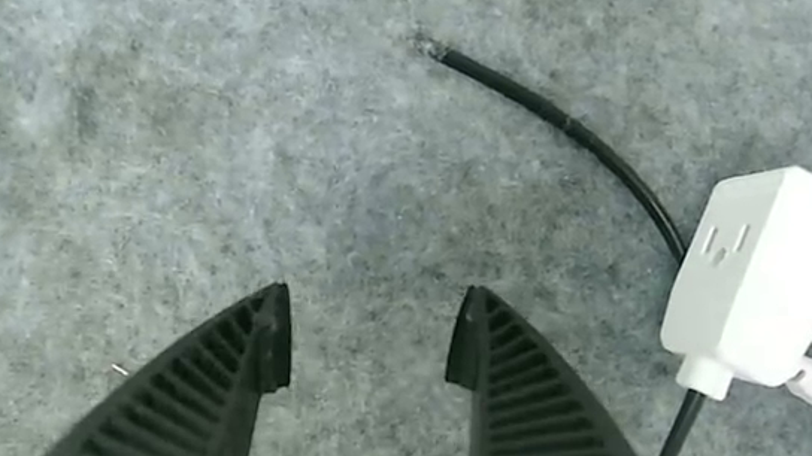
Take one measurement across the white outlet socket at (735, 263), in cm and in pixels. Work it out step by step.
Actual size ≈ 5.0 cm
Edge pixels: (735, 178), (735, 377)
Size in pixels = 377 − 178 = 199 px
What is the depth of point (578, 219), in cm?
18.2
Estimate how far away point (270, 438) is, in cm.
17.0
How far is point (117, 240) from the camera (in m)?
0.170
